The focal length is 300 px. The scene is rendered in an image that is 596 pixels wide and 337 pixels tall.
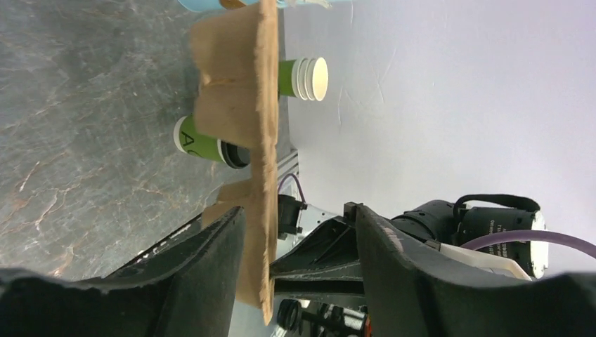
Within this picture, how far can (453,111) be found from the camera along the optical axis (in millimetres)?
723

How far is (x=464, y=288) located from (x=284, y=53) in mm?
844

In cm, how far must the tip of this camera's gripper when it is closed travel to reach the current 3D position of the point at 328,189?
79.0

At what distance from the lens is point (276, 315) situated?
923mm

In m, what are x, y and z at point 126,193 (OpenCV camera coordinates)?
(-0.242, 0.033, 0.413)

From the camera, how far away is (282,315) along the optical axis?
3.011ft

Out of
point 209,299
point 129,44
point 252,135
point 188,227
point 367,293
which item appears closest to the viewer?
point 209,299

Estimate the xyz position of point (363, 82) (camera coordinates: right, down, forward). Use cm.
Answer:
(15.6, -22.4, 78.1)

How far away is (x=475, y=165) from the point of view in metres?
0.748

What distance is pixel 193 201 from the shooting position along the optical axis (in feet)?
1.763

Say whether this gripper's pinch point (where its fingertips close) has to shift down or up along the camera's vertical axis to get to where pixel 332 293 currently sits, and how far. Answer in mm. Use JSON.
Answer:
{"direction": "down", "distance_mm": 77}

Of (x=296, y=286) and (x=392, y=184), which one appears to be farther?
(x=392, y=184)

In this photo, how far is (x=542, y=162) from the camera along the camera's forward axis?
68.7 cm

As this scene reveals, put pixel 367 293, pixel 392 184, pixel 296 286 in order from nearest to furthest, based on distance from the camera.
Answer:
pixel 367 293
pixel 296 286
pixel 392 184

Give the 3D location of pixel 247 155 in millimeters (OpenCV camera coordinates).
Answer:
(-82, -21, 445)

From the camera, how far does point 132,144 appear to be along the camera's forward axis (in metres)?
0.413

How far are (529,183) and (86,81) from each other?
88.0 cm

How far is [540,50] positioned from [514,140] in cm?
19.1

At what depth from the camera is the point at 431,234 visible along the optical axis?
270mm

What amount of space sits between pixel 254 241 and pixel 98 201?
0.978ft

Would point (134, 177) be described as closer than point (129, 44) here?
No

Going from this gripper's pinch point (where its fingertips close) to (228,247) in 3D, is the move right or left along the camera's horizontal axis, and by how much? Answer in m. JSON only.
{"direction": "left", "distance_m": 0.026}

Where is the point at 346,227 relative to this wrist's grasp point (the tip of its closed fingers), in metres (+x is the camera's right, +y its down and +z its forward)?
(0.040, 0.032, 0.112)

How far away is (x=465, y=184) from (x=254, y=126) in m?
0.754

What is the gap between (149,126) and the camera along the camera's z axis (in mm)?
435

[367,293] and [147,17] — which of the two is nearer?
[367,293]

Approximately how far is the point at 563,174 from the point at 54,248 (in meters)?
0.935
